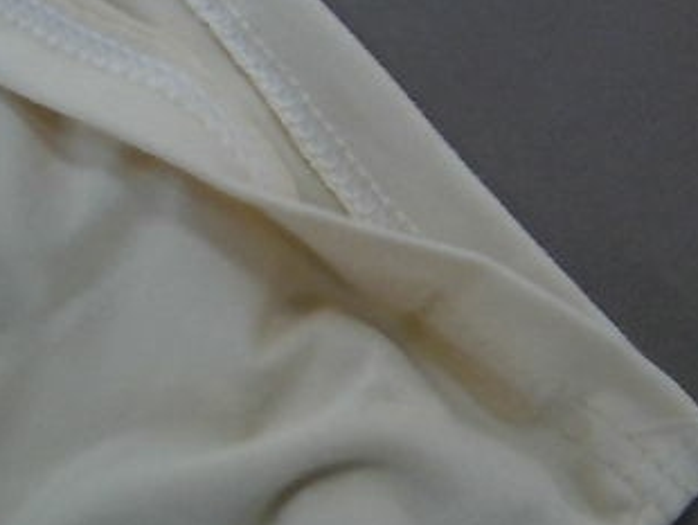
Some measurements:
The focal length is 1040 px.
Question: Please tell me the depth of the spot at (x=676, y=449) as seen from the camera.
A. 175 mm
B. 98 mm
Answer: A.

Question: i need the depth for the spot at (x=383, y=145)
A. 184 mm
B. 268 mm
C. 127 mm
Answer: A.

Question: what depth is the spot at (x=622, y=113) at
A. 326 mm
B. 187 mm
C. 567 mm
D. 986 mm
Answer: B.

